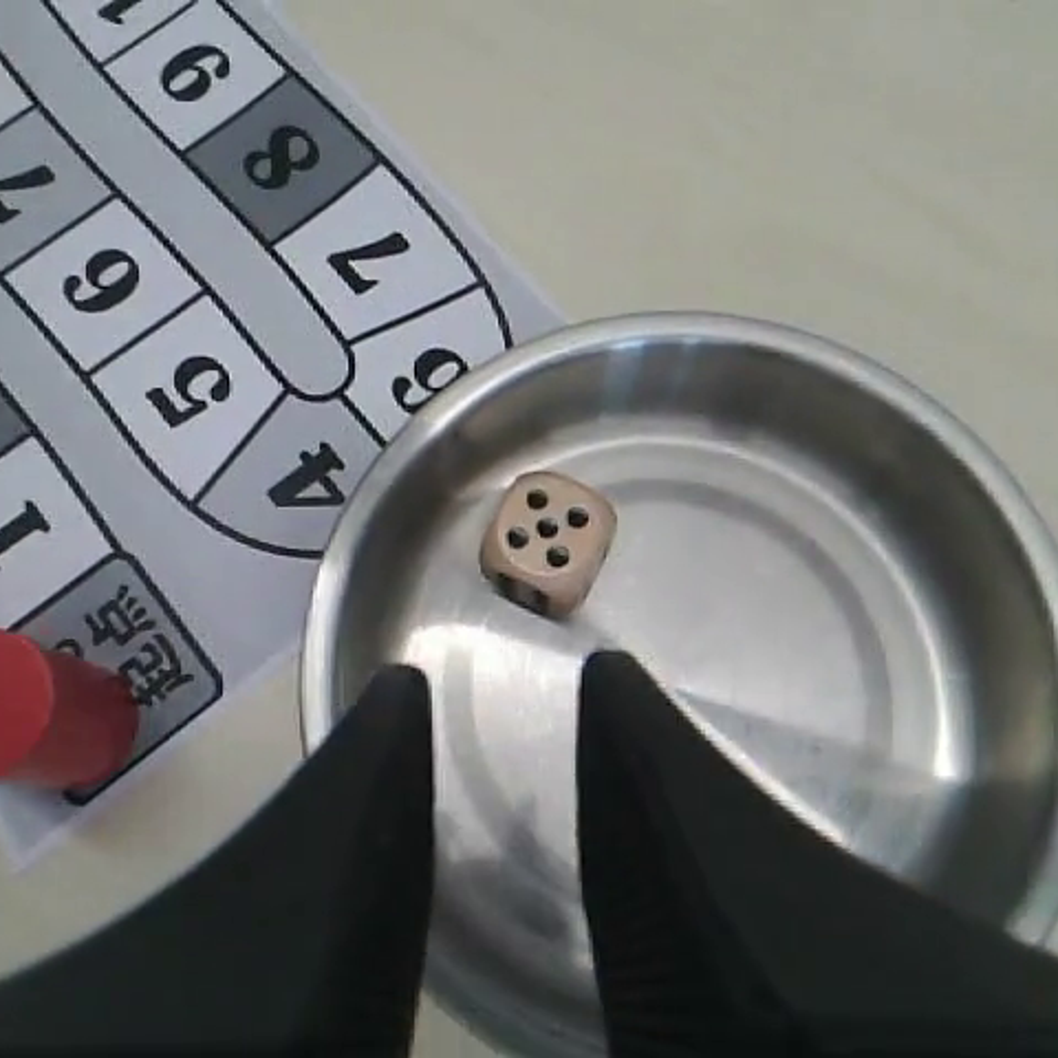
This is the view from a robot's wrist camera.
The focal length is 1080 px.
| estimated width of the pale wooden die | 0.029 metres |
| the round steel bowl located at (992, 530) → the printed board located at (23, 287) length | 0.286 metres |
